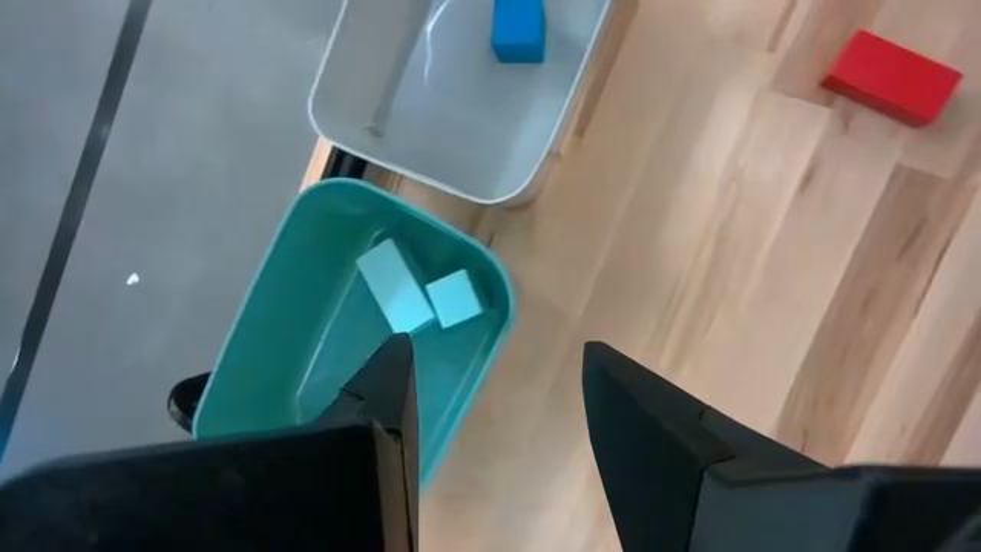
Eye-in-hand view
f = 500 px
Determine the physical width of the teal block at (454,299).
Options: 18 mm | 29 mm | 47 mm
29 mm
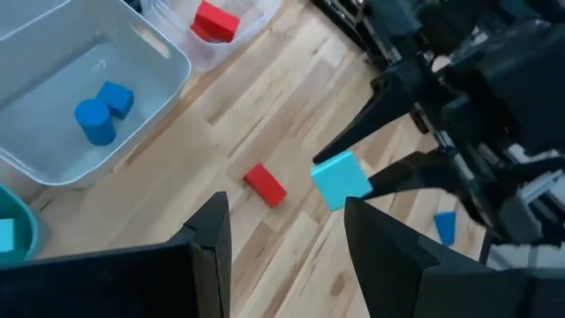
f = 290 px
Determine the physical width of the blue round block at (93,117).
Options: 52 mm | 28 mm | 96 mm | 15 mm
28 mm
